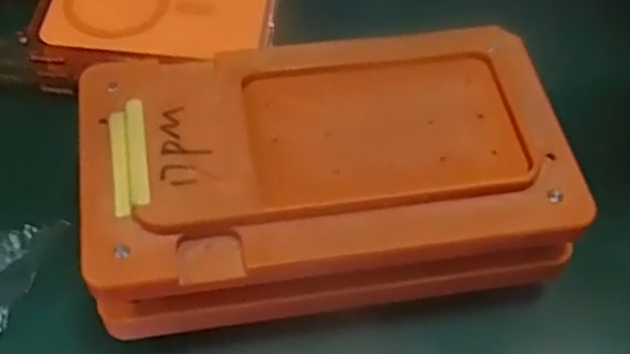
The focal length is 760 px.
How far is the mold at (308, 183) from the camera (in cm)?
33.3
